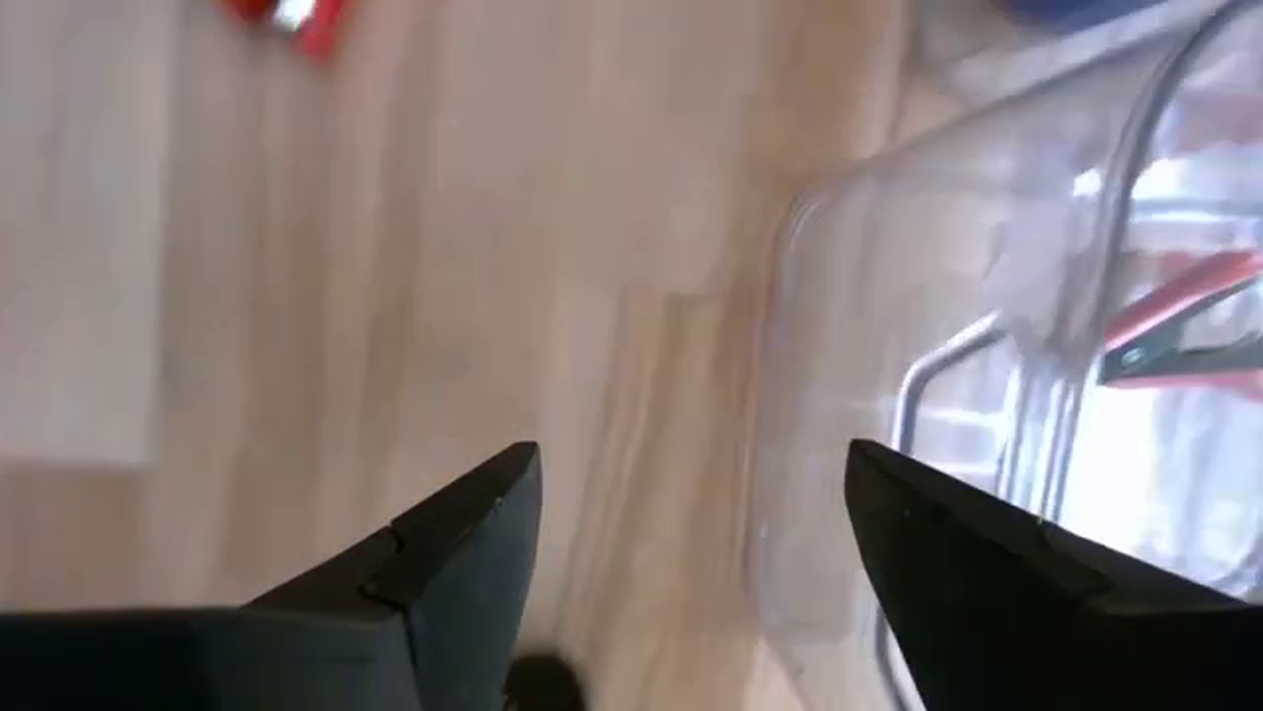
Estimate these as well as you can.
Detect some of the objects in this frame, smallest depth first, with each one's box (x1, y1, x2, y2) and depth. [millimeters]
1. clear plastic bin: [748, 2, 1263, 711]; 212 mm
2. red handled pliers: [1099, 251, 1263, 401]; 227 mm
3. red object: [1103, 251, 1263, 401]; 229 mm

